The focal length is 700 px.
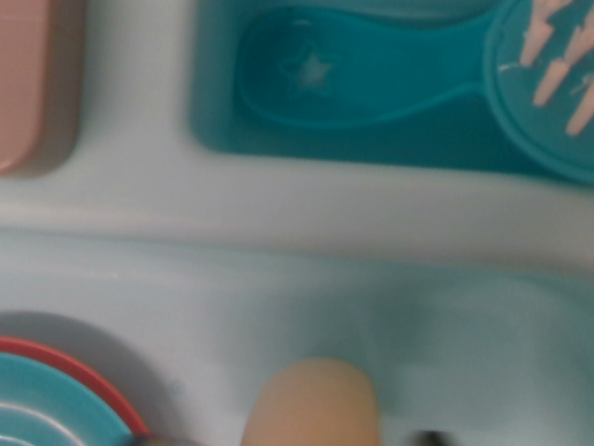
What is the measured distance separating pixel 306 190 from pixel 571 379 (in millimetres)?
93

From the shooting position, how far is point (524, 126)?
0.116 m

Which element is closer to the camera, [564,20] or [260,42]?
[564,20]

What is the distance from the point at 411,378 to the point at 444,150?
0.075 metres

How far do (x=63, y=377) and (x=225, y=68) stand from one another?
87mm

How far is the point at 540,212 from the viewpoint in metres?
0.121

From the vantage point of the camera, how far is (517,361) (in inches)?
7.17

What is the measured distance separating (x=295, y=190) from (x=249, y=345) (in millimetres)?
75

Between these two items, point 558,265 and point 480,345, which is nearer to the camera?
point 558,265

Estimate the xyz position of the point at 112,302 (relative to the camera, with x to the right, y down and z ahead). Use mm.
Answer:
(-49, 21, 188)

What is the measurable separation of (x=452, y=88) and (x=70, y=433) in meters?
0.124

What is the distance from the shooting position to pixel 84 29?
0.398 feet

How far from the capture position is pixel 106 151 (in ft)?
0.407

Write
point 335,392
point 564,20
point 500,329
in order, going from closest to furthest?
point 564,20
point 335,392
point 500,329

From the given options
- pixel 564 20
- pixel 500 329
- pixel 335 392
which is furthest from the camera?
pixel 500 329

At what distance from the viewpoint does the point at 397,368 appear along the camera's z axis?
185 mm

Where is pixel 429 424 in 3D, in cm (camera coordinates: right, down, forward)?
(3.4, 5.2, 18.5)

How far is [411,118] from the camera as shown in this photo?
14.2cm

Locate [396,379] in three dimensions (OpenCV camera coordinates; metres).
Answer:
(0.026, 0.041, 0.185)

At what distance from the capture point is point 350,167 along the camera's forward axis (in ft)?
0.407

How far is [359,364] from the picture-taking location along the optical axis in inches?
7.30

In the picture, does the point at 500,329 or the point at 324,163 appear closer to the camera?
the point at 324,163

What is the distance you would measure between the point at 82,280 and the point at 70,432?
1.52 inches
